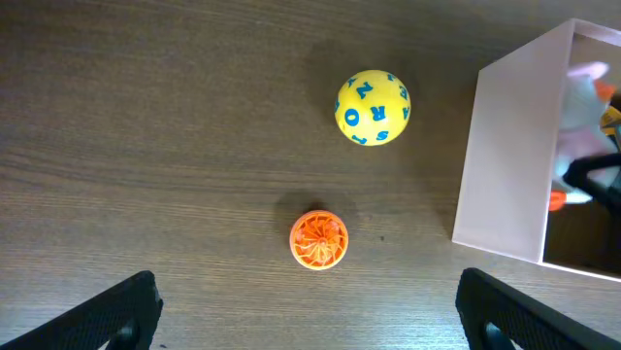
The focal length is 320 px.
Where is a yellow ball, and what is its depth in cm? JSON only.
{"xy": [372, 108], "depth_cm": 25.2}
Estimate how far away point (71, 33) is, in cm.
28.1
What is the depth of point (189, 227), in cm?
28.5
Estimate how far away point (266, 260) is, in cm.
29.4
